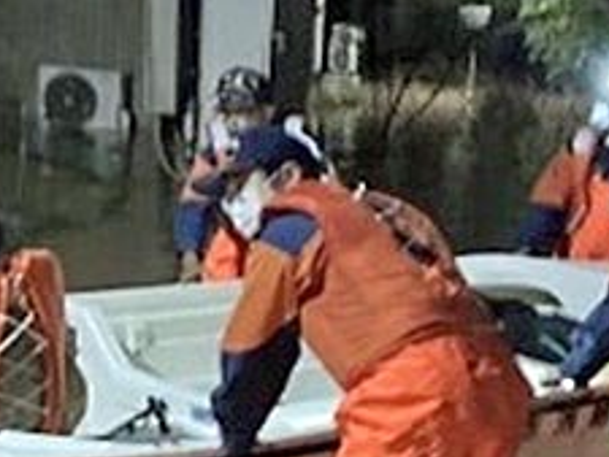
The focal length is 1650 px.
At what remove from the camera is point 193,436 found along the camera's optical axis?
16.7 feet

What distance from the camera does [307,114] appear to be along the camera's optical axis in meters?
13.4

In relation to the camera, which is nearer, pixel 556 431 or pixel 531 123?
pixel 556 431

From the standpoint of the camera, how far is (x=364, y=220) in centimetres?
460

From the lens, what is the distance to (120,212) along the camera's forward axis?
36.2 ft

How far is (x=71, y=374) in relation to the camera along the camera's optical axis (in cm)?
565

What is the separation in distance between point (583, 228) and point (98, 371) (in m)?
2.46

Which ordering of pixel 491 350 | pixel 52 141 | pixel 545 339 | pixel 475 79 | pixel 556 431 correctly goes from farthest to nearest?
1. pixel 475 79
2. pixel 52 141
3. pixel 545 339
4. pixel 556 431
5. pixel 491 350

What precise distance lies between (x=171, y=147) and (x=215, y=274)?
6.23 m

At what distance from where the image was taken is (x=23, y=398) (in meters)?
5.26

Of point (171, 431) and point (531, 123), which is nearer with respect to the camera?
point (171, 431)

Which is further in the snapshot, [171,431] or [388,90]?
[388,90]

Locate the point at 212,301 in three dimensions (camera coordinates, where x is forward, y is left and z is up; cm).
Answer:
(660, 37, -29)

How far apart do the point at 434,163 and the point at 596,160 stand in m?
6.40

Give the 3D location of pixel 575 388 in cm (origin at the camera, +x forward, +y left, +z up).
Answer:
(570, -94, -55)

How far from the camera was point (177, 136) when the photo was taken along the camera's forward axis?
1321 cm

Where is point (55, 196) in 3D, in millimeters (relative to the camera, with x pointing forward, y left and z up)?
(11514, 1735, 225)

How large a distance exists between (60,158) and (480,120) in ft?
16.7

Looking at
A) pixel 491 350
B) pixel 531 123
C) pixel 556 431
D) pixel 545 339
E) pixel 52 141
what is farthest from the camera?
pixel 531 123

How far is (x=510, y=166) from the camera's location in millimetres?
13709

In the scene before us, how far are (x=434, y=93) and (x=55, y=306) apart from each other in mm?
13193

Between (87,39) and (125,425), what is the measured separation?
913 centimetres

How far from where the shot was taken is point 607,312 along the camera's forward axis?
213 inches
